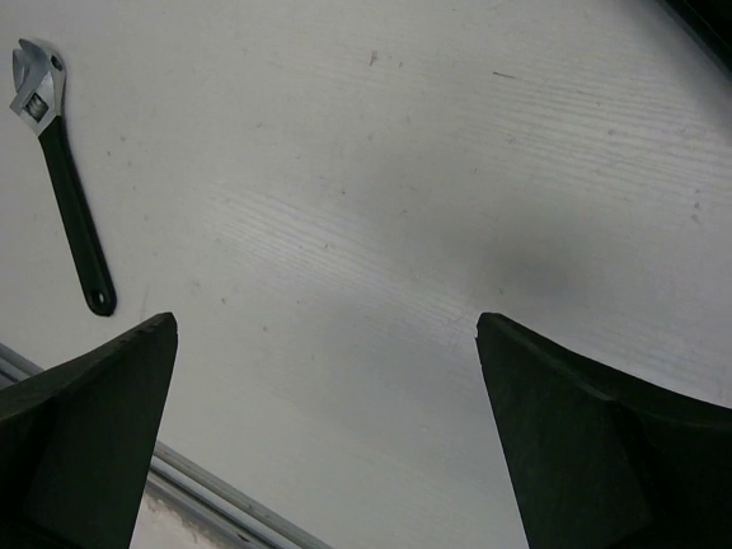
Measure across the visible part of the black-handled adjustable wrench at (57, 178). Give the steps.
Physical span ≈ 17.4 cm
Edge pixels: (27, 41), (85, 299)
Apparent span = √((85 − 27)² + (299 − 41)²) = 264 px
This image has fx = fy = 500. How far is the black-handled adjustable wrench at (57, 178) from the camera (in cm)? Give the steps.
Depth = focal length × physical span / apparent span = 500 × 17.4 / 264 = 33.0 cm
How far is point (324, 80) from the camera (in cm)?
25.6
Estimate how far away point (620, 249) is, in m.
0.21
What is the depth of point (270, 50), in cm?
26.6
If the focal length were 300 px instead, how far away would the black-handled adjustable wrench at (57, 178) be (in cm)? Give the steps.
Depth = focal length × physical span / apparent span = 300 × 17.4 / 264 = 19.8 cm
